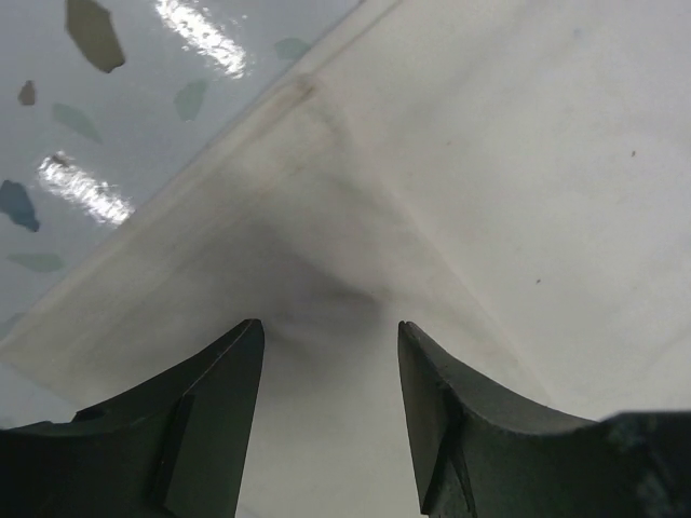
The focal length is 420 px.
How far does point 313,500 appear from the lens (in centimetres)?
18.1

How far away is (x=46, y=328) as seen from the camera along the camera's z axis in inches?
5.36

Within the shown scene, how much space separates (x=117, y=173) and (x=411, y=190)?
0.323 ft

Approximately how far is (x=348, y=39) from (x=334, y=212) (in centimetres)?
5.7

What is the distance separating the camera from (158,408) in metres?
0.075

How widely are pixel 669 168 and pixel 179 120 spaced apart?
201 millimetres

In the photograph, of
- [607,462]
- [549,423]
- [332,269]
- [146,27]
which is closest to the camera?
[607,462]

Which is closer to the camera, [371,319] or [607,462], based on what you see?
[607,462]

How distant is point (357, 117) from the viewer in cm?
14.4

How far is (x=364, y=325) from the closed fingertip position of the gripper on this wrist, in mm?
21

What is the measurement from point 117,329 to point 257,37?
0.106 meters

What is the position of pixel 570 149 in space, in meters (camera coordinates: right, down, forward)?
(0.088, -0.045, 0.168)

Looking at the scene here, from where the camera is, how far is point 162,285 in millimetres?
142

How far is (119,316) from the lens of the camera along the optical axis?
0.462 ft

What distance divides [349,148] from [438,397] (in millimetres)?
92

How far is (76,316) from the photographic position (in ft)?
0.451

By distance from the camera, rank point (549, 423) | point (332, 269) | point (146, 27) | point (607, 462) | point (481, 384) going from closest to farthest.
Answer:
point (607, 462) → point (549, 423) → point (481, 384) → point (146, 27) → point (332, 269)

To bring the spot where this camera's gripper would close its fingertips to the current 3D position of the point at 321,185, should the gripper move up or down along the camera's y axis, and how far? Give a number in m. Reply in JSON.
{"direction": "up", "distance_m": 0.051}

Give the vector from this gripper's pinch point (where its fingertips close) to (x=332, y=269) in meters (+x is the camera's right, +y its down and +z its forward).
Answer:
(0.001, -0.022, 0.007)

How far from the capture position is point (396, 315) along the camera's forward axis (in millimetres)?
167

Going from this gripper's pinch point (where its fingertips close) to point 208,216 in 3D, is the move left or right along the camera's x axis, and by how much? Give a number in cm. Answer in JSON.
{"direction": "left", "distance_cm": 4.0}

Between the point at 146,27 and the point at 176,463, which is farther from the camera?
the point at 146,27

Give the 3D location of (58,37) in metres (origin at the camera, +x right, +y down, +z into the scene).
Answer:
(-0.083, -0.063, 0.117)

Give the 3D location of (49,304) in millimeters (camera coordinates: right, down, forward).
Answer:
(-98, 14, 134)

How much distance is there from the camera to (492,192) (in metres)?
0.164

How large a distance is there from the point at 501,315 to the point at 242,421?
0.115m
